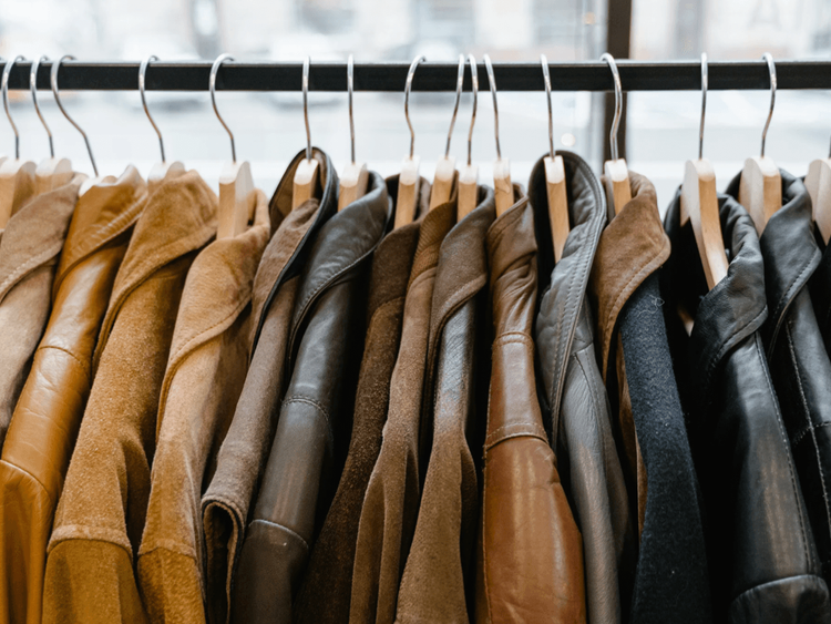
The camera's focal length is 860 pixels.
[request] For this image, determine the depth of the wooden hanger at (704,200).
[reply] Around 56.6 cm.
